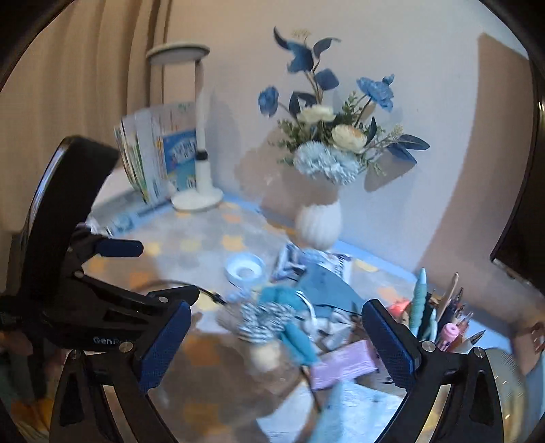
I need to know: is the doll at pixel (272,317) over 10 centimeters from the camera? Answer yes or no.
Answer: yes
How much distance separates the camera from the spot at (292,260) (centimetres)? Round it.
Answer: 35 centimeters
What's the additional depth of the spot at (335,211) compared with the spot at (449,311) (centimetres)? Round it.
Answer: 21 centimeters
